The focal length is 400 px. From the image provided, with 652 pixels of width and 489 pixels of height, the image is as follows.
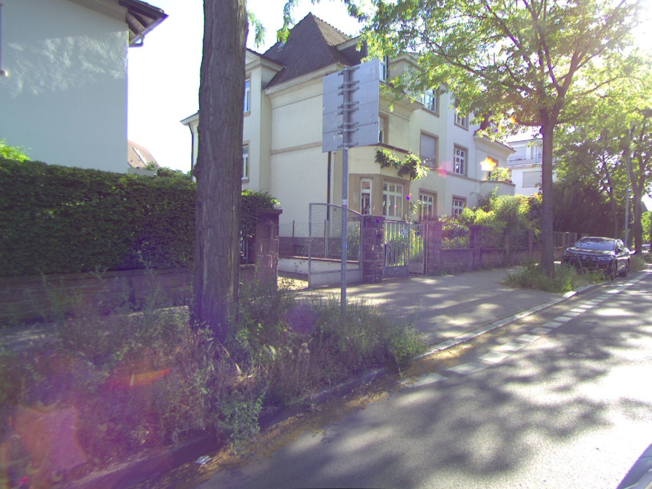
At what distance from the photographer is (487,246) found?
16.6 meters

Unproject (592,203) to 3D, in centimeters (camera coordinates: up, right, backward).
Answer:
(312, 2080, -3077)

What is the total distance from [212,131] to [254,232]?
4541mm

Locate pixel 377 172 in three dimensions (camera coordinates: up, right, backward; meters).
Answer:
(3.02, 2.26, -17.47)

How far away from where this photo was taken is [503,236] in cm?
1825

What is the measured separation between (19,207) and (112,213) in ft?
3.71

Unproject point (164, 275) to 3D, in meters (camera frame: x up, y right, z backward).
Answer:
(-0.23, -1.21, -3.10)

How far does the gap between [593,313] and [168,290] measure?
832cm

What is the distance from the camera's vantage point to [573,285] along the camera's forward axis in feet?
37.8

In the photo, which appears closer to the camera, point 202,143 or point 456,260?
point 202,143

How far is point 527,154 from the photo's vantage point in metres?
45.6

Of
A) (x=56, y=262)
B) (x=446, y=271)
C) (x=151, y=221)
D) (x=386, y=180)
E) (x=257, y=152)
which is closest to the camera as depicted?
(x=56, y=262)

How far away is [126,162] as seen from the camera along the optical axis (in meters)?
11.2

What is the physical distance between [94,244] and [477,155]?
84.9 ft

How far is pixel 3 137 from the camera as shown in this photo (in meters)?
9.39

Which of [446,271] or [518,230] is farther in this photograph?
[518,230]

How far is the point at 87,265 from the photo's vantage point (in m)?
6.24

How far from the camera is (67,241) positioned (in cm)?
597

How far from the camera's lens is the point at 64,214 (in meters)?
5.91

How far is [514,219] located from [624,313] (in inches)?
450

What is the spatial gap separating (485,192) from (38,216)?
26945 millimetres

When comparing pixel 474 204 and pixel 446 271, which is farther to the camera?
pixel 474 204

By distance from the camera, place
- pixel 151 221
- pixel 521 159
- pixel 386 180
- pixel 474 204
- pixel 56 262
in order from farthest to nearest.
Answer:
pixel 521 159
pixel 474 204
pixel 386 180
pixel 151 221
pixel 56 262
